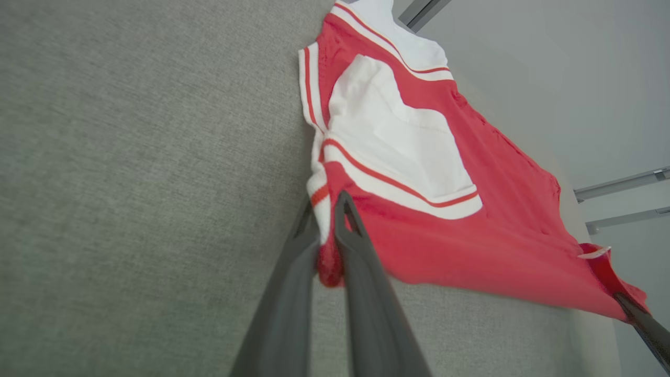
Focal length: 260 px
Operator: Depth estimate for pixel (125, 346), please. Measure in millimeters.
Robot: Estimated at 98 millimeters.
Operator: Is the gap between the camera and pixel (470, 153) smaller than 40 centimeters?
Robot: Yes
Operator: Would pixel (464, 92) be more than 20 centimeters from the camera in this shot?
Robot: Yes
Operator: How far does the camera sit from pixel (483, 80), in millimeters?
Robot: 706 millimeters.
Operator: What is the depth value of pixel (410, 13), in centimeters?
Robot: Pixel (410, 13) sits about 58.6 centimeters away.
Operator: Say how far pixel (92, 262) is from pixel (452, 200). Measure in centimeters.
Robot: I'd say 22.5 centimeters.
